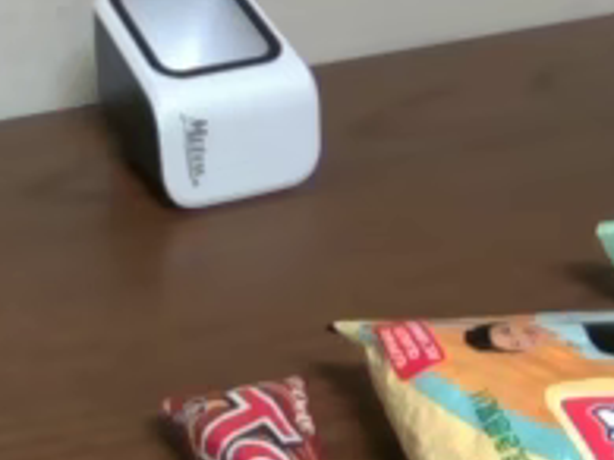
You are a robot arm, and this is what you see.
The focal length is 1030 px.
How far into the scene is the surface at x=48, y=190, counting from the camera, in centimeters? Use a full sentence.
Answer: Relative to the camera, the surface at x=48, y=190 sits at a depth of 53.9 cm.
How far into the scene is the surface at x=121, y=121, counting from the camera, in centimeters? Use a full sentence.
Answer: Relative to the camera, the surface at x=121, y=121 sits at a depth of 55.4 cm.
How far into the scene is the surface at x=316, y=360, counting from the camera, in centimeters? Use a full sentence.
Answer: Relative to the camera, the surface at x=316, y=360 sits at a depth of 42.0 cm.
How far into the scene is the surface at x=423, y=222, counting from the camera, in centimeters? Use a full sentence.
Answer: Relative to the camera, the surface at x=423, y=222 sits at a depth of 52.5 cm.
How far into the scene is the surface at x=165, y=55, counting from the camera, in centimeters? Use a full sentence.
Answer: Relative to the camera, the surface at x=165, y=55 sits at a depth of 52.2 cm.
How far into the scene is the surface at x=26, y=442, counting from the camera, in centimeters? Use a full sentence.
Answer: Relative to the camera, the surface at x=26, y=442 sits at a depth of 36.2 cm.
